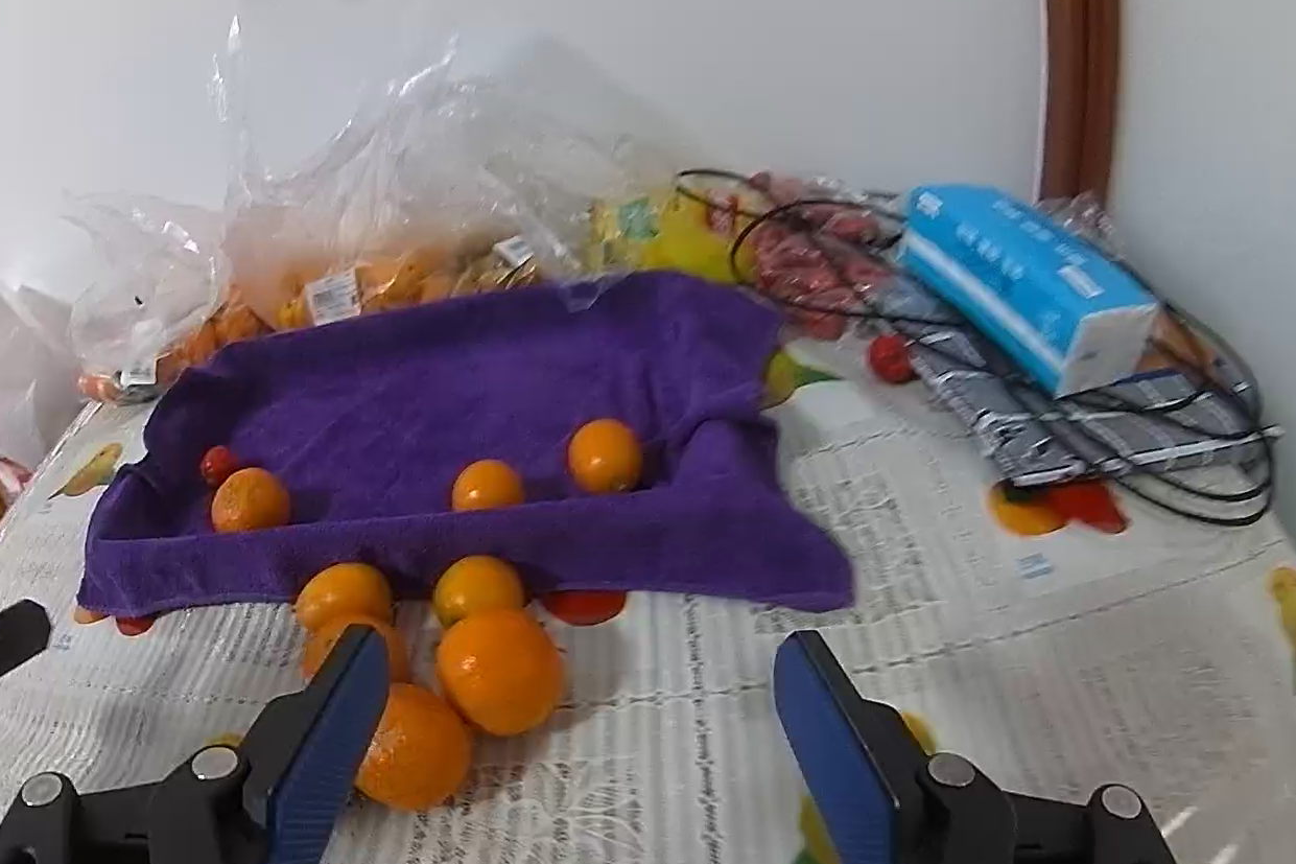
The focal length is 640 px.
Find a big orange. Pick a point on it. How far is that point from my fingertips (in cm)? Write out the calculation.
Where the fingertips would meet: pixel (586, 646), depth ≈ 12.9 cm
Big orange: pixel (495, 662), depth ≈ 19.6 cm
Ahead = object depth - fingertip depth = 19.6 - 12.9 = 6.7 cm
Right of the fingertips ≈ -2.8 cm
Down from the fingertips ≈ 2.5 cm
Distance = √(ahead² + right² + down²) = √(6.7² + (-2.8)² + 2.5²) = 7.7 cm
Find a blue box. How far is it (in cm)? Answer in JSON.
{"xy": [1040, 289], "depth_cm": 26.3}
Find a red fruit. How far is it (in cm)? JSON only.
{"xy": [890, 360], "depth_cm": 32.2}
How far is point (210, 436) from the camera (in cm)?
37.7
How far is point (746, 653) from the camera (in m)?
0.224
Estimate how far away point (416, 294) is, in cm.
46.7
